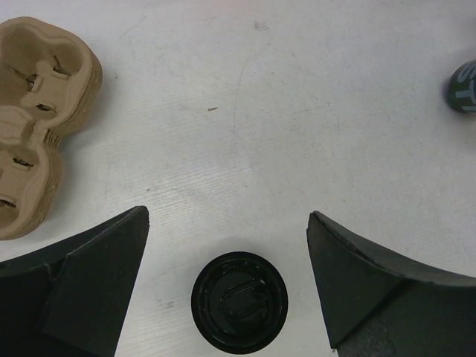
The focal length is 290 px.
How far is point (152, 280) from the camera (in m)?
0.321
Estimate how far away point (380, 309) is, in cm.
7.2
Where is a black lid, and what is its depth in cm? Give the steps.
Pixel: (240, 294)
Edge pixels: (192, 303), (287, 303)
Span in pixels = 287 - 192 = 95 px
True span: about 8.9 cm
Depth = focal length * true span / span in pixels = 290 * 8.9 / 95 = 27.2 cm
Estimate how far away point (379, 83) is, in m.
0.376
